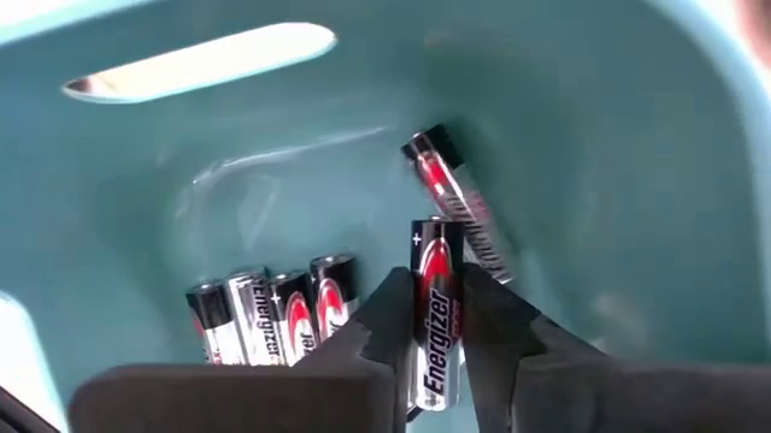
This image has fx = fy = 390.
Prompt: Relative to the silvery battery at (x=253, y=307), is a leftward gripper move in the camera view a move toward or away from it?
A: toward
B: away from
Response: A

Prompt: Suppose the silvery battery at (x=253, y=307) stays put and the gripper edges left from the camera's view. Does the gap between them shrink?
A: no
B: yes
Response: B

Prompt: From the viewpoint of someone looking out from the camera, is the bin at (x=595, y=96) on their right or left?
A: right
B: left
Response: A

